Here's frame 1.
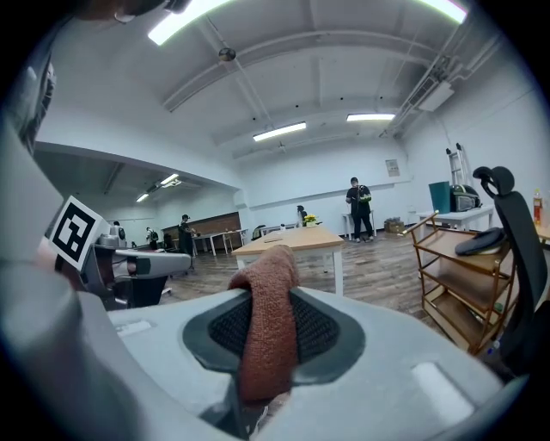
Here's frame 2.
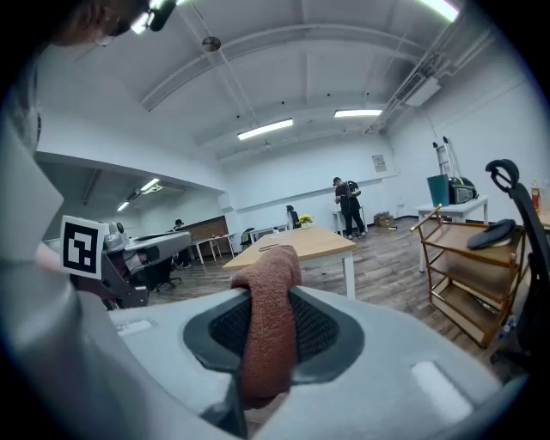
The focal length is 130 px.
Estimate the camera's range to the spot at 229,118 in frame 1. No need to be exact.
2.5 meters.
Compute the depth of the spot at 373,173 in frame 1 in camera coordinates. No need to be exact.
3.3 meters.
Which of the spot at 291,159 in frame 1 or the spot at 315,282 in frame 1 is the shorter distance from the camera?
The spot at 315,282 in frame 1.
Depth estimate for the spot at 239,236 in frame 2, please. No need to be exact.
4.1 meters.
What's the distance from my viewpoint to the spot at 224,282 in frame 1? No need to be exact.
2.1 meters.
